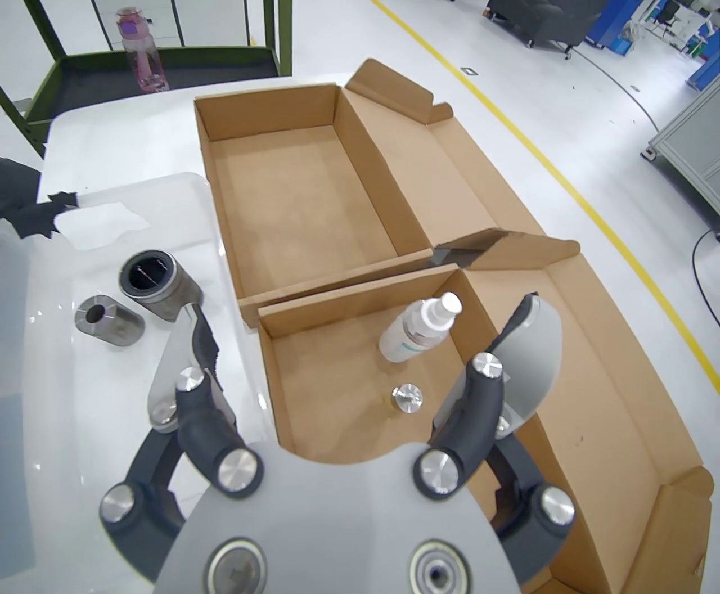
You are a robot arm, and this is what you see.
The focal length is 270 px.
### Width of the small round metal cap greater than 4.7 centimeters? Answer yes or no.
No.

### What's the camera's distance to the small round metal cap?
24.6 centimeters.

